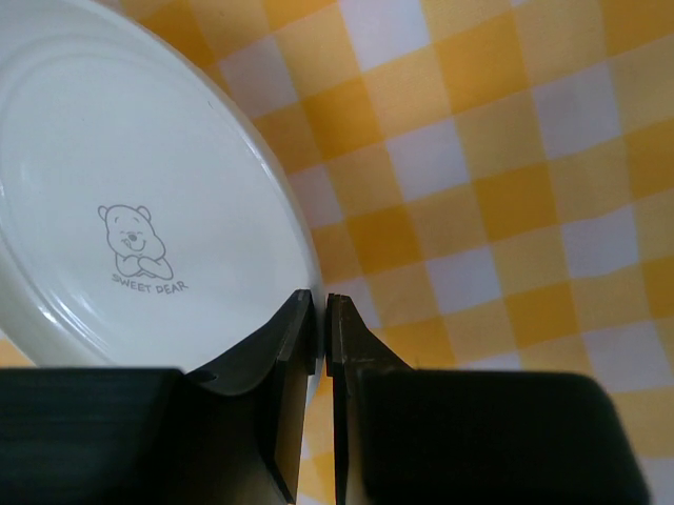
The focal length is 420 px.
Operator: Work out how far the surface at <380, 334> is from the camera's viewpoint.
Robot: Roughly 179 millimeters
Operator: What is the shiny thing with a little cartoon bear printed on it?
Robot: It looks like a white plate or shallow dish.
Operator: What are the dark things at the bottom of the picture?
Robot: They are the black fingers of a gripper.
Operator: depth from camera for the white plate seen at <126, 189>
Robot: Roughly 164 millimeters
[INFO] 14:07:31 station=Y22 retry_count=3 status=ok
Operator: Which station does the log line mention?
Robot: The log line mentions station Y22.
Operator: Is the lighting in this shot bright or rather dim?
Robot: The lighting is rather dim, with soft shadows across the scene.
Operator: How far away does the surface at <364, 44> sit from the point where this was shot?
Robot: Roughly 142 millimeters
